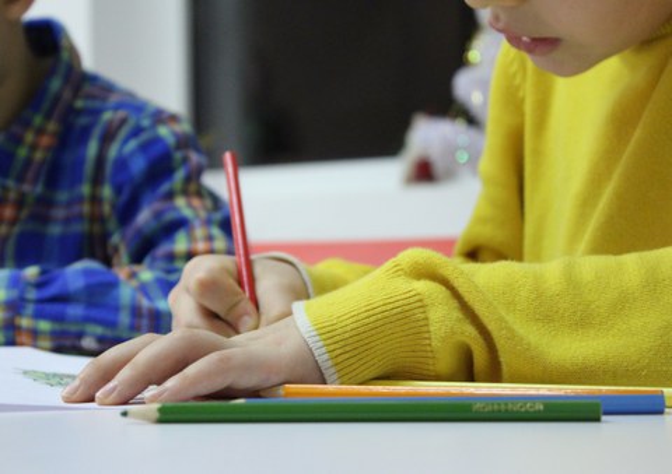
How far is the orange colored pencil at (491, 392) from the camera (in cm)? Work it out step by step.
Edge pixels: (262, 389), (671, 400)
Real span across the view: about 16.7 cm
Span in the image = sqrt((671 - 262)^2 + (400 - 389)^2) = 409 px
Focal length: about 2190 px
Depth = focal length * real span / span in the image = 2190 * 16.7 / 409 = 89.4 cm
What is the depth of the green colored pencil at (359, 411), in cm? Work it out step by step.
Edge pixels: (124, 411), (601, 411)
Real span across the view: about 18.3 cm
Span in the image = 601 - 124 = 477 px
Depth = focal length * real span / span in the image = 2190 * 18.3 / 477 = 84.0 cm
